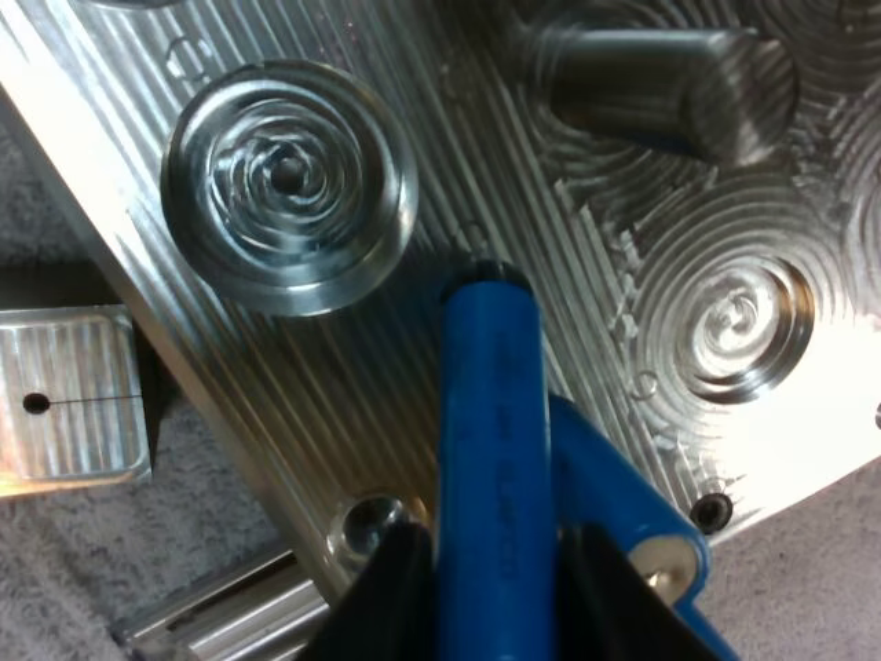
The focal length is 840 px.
Told to pick the object farther left in the photo, which should the robot choose: the blue cylinder at (497, 536) or the metal fixture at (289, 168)? The metal fixture.
Asked which side of the blue cylinder at (497, 536) the metal fixture is on, which answer would be a lie, left or right? Right.
